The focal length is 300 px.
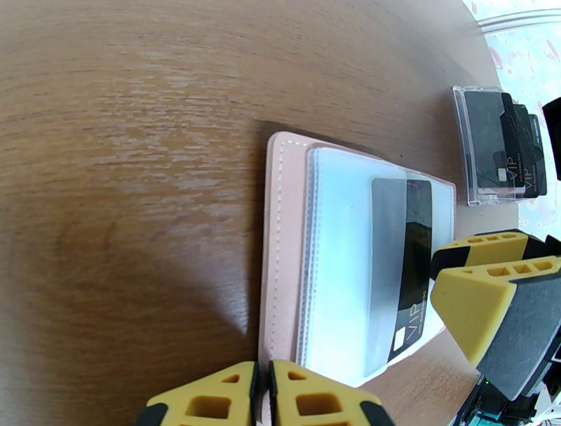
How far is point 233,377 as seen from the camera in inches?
2.99

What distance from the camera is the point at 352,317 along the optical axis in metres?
0.103

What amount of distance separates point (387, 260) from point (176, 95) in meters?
0.097

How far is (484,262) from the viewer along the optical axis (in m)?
0.116

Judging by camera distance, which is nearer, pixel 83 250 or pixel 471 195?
pixel 83 250

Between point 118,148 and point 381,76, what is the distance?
4.80 inches

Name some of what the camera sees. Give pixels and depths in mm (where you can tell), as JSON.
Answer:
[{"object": "clear stand", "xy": [498, 148]}, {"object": "pale pink card holder", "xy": [281, 245], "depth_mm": 88}, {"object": "black credit card", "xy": [411, 245], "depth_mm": 122}]

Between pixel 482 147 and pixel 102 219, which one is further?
pixel 482 147

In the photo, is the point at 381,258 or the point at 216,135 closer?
the point at 216,135

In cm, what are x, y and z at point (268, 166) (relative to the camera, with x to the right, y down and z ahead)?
(0.0, -1.6, 8.7)

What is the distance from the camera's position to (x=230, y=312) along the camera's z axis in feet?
0.272

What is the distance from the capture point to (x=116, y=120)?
0.063 m

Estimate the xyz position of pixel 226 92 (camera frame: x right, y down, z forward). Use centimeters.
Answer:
(-1.3, -3.8, 8.0)

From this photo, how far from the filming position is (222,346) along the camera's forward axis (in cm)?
8.2

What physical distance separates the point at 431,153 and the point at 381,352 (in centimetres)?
11.6

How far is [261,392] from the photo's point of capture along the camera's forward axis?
0.086 m

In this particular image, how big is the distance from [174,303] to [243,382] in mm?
29

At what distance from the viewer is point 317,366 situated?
0.096m
